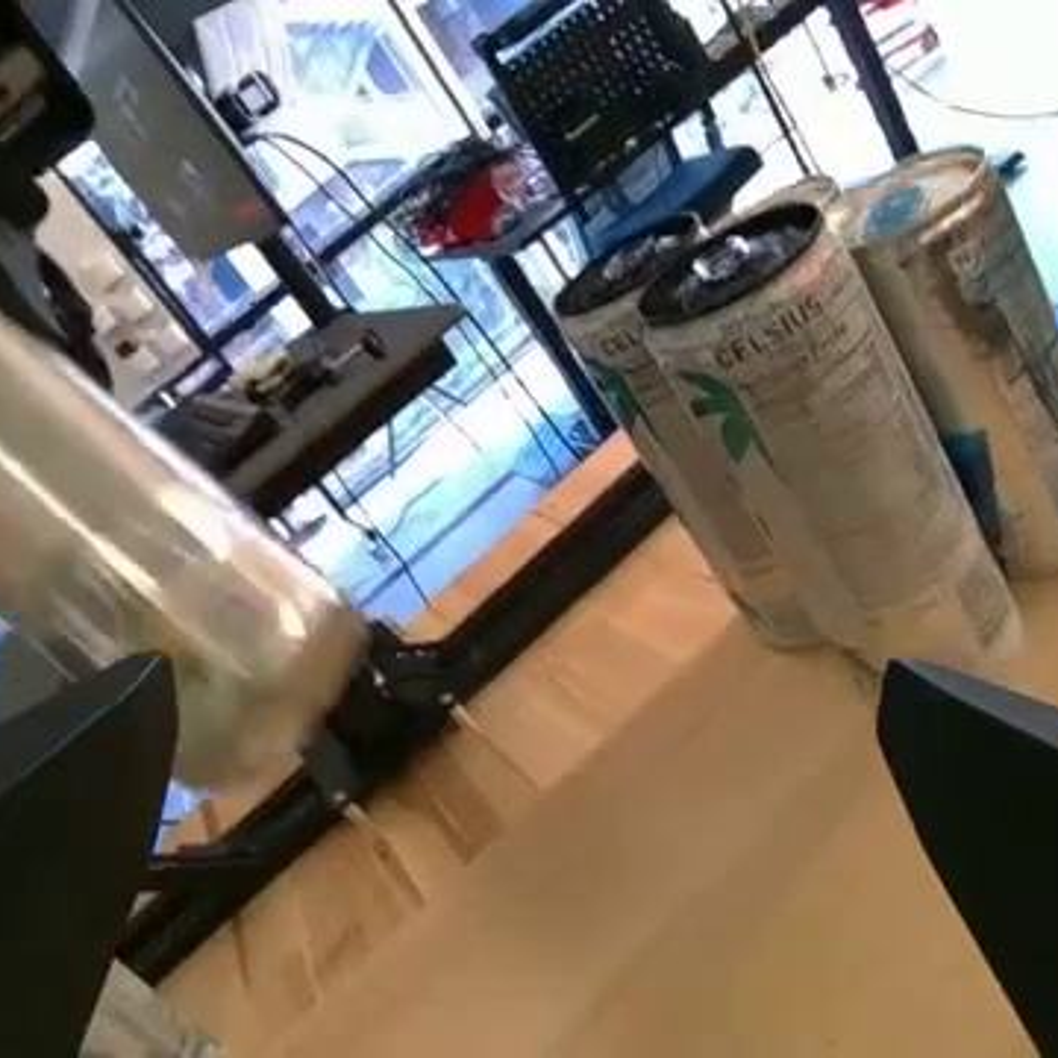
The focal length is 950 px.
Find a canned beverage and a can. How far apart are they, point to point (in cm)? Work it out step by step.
Canned beverage: pixel (768, 333), depth ≈ 23.5 cm
Can: pixel (930, 221), depth ≈ 25.2 cm
Gap across the image ≈ 5.9 cm
Depth gap = 25.2 − 23.5 = 1.7 cm
Distance = √(gap across the image² + depth gap²) = √(5.9² + 1.7²) = 6.1 cm
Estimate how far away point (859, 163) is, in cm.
329.5
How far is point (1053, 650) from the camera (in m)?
0.290
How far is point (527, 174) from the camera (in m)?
2.631
